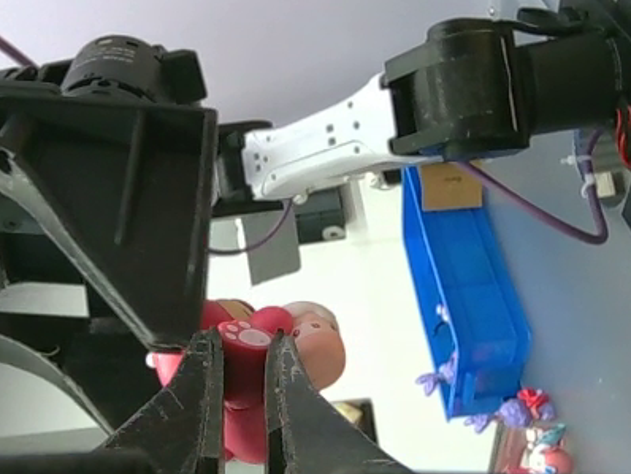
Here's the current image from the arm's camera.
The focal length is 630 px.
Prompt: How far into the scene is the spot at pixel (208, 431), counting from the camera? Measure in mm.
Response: 81

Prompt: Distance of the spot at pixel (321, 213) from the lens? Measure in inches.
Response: 141.1

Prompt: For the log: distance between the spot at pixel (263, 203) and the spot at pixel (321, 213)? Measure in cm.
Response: 298.4

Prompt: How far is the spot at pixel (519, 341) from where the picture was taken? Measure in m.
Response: 0.707

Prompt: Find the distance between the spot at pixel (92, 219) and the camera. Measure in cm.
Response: 17.5

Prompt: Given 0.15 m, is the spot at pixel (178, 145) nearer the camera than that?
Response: no

